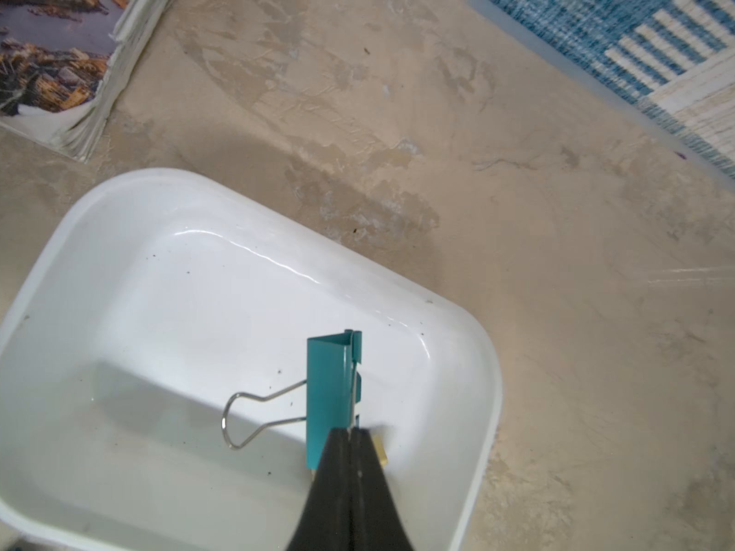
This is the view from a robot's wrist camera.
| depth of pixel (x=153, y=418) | 0.19 meters. |
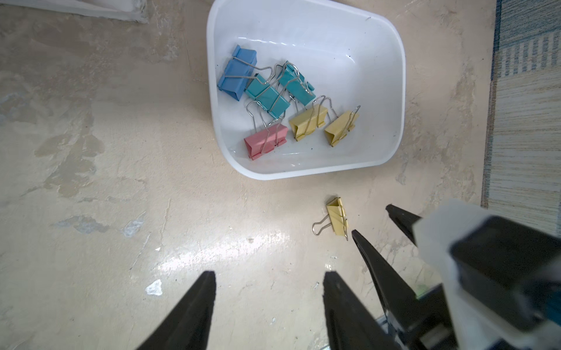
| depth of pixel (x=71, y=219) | 0.18 meters. |
